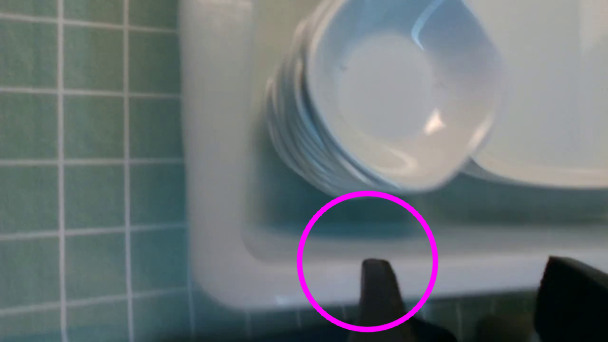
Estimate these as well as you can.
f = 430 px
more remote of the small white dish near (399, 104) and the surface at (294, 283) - the small white dish near (399, 104)
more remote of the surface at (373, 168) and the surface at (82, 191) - the surface at (82, 191)
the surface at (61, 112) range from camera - 10.9 inches
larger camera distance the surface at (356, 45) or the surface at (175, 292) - the surface at (175, 292)
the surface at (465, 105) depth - 10.4 inches
